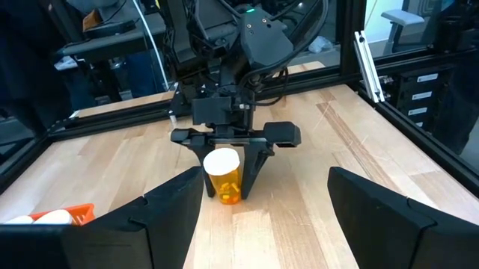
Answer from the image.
<question>Measured side to side, is the round white cap at (221, 160) larger than 6cm?</question>
<answer>No</answer>
<question>depth of the round white cap at (221, 160)
Reply in plain English.</question>
<answer>The round white cap at (221, 160) has a depth from the camera of 30.7cm.</answer>
